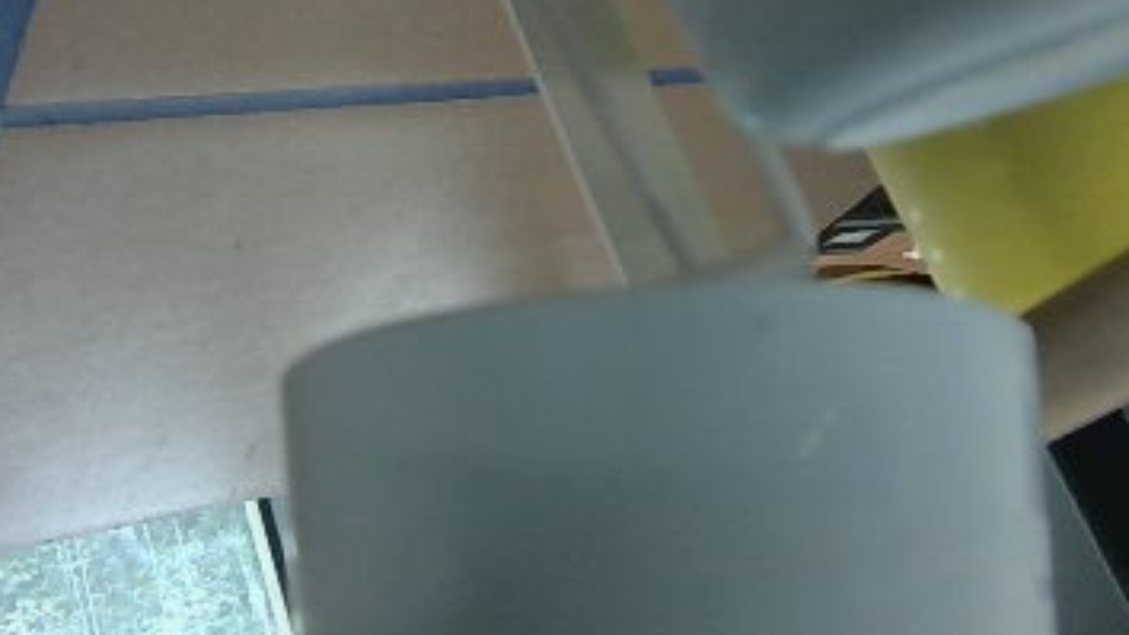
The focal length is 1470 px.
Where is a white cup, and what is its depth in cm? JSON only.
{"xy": [668, 575], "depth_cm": 9.0}
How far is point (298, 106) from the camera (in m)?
0.41
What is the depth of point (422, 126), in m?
0.45
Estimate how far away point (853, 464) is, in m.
0.09
